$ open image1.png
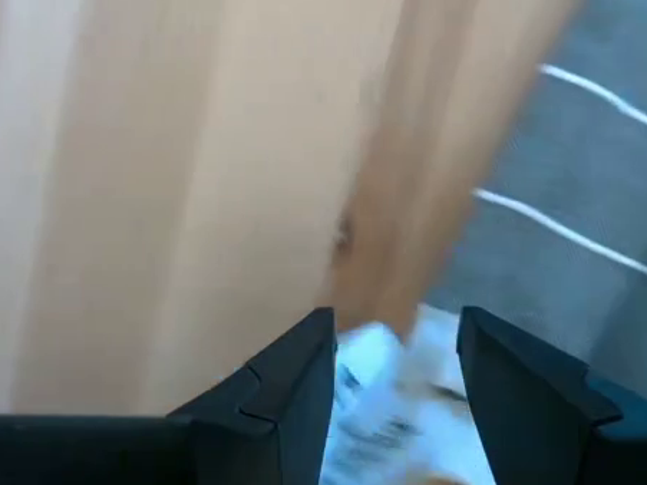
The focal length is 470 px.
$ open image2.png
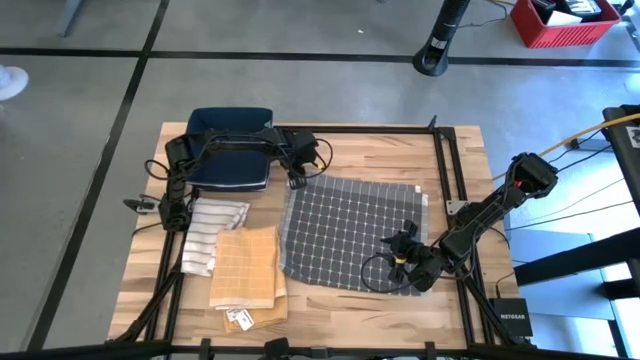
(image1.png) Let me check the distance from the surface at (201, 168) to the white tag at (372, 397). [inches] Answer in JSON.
{"value_in": 3.0}
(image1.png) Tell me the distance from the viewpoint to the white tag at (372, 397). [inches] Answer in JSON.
{"value_in": 4.8}
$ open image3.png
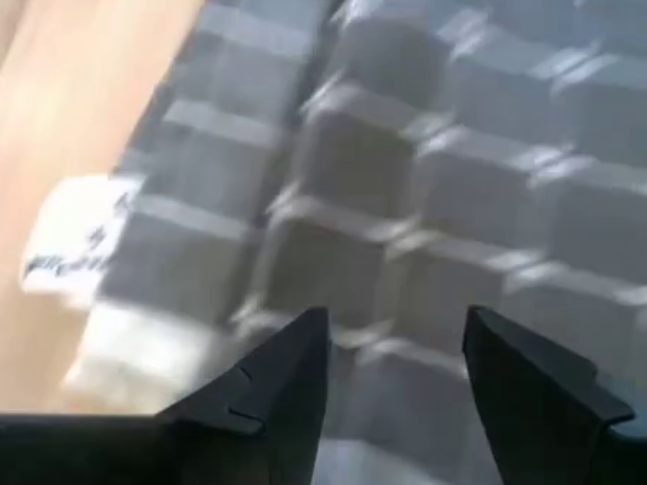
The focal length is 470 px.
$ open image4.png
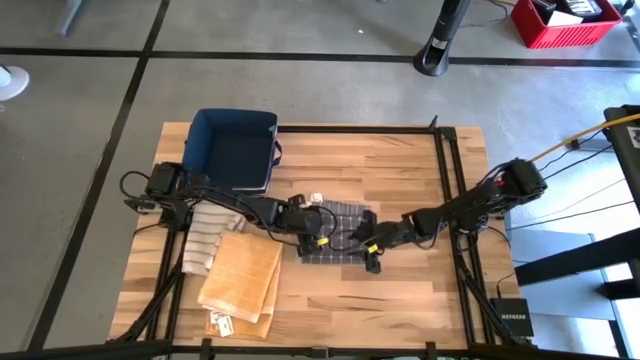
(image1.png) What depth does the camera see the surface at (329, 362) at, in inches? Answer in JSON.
{"value_in": 3.6}
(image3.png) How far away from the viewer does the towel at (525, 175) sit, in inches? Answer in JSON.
{"value_in": 5.5}
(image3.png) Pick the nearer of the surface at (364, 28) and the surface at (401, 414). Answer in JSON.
{"value": "surface at (401, 414)"}
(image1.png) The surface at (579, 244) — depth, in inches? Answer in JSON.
{"value_in": 4.3}
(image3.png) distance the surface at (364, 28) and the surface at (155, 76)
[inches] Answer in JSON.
{"value_in": 3.1}
